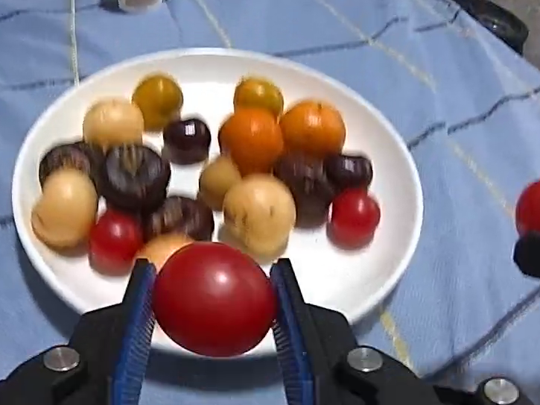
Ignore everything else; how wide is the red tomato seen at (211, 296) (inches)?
1.2 inches
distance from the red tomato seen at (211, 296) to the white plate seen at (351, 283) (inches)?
6.6 inches
